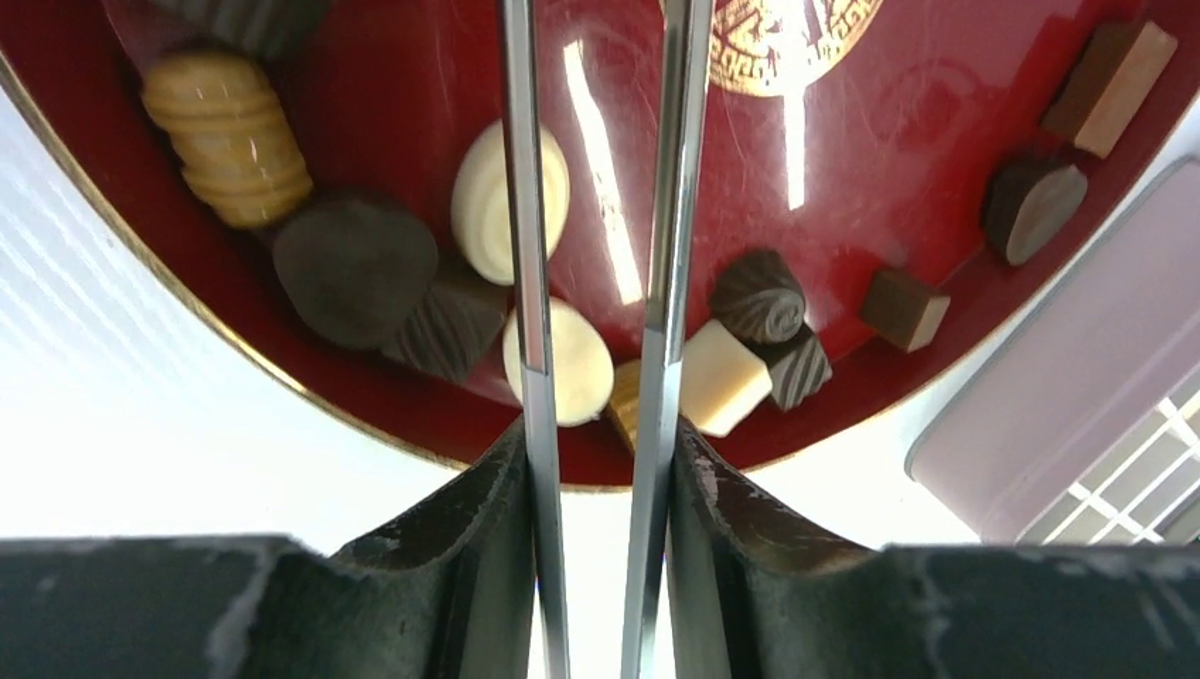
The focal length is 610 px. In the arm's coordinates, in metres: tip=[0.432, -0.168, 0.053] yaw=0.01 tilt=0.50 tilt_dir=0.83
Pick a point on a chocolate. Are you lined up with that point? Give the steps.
Chocolate: pixel (355, 269)
Where the gripper would land: (577, 377)
Gap right in the picture ≈ -0.049 m
Gap up in the picture ≈ 0.040 m
Picture right, in the arm's axes = (cos(yaw), sin(yaw)) = (cos(0.01), sin(0.01)) = (1.000, 0.010)
Picture up, in the arm's axes = (-sin(yaw), cos(yaw)) = (-0.010, 1.000)
Move = gap right · picture right + gap up · picture up = -0.049 · (1.000, 0.010) + 0.040 · (-0.010, 1.000) = (-0.049, 0.040) m
Target = tip + move = (0.432, -0.168) + (-0.049, 0.040) = (0.383, -0.128) m
Distance to move = √((-0.049)² + 0.040²) = 0.063 m
Lined up (within 0.02 m)? 0.063 ≥ 0.02, so no
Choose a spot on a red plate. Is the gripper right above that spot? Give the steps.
Red plate: pixel (879, 170)
Where the gripper would land: (577, 377)
Gap right in the picture ≈ 0.105 m
Gap up in the picture ≈ 0.042 m
Picture right, in the arm's axes = (cos(yaw), sin(yaw)) = (cos(0.01), sin(0.01)) = (1.000, 0.010)
Picture up, in the arm's axes = (-sin(yaw), cos(yaw)) = (-0.010, 1.000)
Move = gap right · picture right + gap up · picture up = 0.105 · (1.000, 0.010) + 0.042 · (-0.010, 1.000) = (0.105, 0.043) m
Target = tip + move = (0.432, -0.168) + (0.105, 0.043) = (0.537, -0.125) m
Distance to move = √(0.105² + 0.043²) = 0.113 m
Lined up (within 0.02 m)? 0.113 ≥ 0.02, so no
